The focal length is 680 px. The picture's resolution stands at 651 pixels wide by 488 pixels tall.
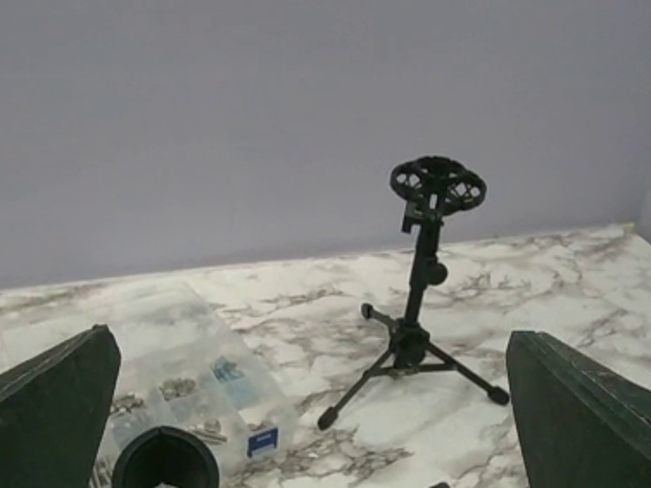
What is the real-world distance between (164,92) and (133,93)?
0.031 m

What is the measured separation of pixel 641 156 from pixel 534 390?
100.8 cm

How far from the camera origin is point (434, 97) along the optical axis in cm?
83.0

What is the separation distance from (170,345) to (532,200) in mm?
570

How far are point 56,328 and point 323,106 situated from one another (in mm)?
379

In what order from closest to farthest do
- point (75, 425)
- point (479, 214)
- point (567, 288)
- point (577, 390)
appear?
1. point (577, 390)
2. point (75, 425)
3. point (567, 288)
4. point (479, 214)

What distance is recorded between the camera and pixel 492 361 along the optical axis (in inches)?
29.21

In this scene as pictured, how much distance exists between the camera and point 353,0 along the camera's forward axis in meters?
0.730

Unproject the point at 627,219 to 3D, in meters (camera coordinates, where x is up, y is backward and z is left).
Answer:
(0.039, -1.087, -0.493)

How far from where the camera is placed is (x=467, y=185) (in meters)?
0.679

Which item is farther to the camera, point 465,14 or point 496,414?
point 465,14

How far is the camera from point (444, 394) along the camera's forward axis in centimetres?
68.6

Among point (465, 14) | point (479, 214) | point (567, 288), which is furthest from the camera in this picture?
point (479, 214)

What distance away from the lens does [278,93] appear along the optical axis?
0.756 m

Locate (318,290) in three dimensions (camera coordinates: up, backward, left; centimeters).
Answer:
(-5.7, -82.1, 0.8)

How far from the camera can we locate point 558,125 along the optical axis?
3.035ft

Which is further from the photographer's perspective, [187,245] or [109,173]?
[187,245]

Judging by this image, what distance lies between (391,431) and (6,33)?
1.684 feet

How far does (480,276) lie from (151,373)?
0.448 metres

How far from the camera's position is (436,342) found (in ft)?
2.488

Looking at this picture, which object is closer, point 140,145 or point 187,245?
point 140,145

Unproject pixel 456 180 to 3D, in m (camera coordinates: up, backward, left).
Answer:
(0.062, -0.664, -0.129)

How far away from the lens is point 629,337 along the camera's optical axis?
0.811 metres
